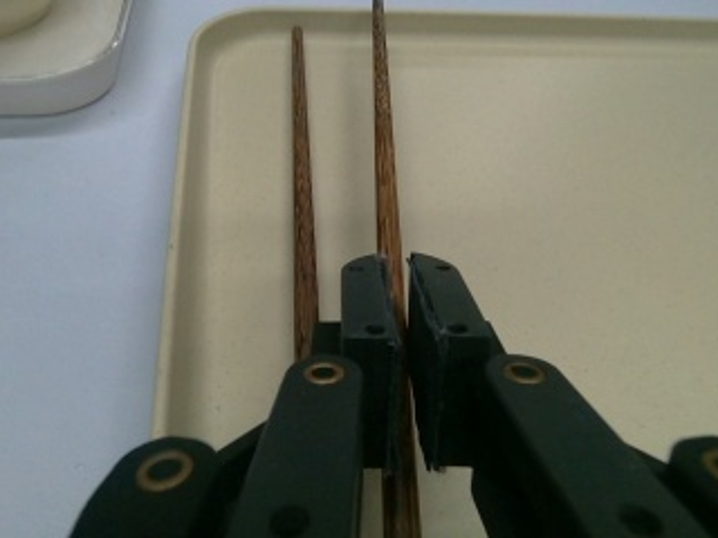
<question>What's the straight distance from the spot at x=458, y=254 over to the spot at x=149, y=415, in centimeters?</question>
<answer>9.4 centimeters</answer>
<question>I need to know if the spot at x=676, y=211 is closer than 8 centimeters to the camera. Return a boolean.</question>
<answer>False</answer>
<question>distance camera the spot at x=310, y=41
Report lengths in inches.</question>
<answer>8.4 inches</answer>
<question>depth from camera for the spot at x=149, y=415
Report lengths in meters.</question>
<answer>0.109 meters</answer>
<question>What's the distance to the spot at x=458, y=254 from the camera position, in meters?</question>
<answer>0.147 meters</answer>
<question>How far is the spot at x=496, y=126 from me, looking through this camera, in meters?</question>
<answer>0.190 meters</answer>
